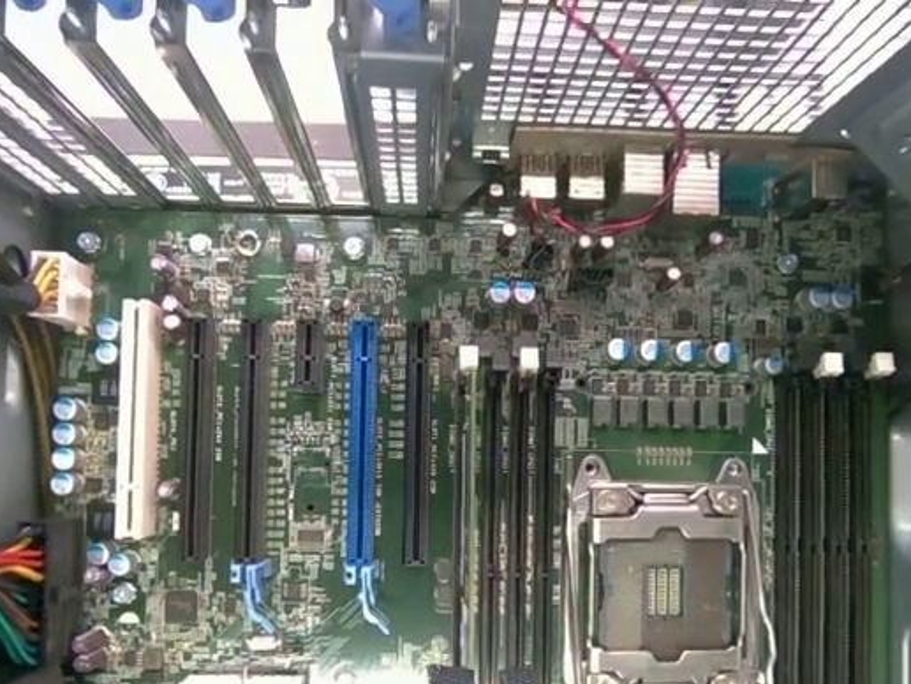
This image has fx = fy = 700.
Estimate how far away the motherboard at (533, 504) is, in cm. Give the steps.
True span ≈ 31.9 cm
Opposite edges: (66, 512), (885, 499)
Span in pixels = √((885 - 66)² + (512 - 499)²) = 819 px
Distance from the camera = focal length × true span / span in pixels = 700 × 31.9 / 819 = 27.3 cm
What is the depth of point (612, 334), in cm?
27.2
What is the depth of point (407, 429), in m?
0.265
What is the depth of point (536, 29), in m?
0.183
